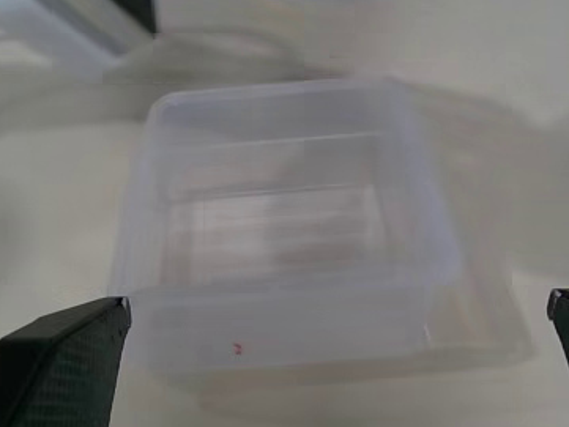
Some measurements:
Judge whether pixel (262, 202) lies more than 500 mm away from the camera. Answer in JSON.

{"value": false}

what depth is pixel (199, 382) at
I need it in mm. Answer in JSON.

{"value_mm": 190}

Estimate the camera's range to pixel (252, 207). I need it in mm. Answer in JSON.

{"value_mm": 259}

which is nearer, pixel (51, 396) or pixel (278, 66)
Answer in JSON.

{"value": "pixel (51, 396)"}

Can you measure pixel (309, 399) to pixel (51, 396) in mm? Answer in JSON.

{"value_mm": 122}

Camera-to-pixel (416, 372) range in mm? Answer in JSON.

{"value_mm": 185}

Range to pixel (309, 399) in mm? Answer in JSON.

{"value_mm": 182}

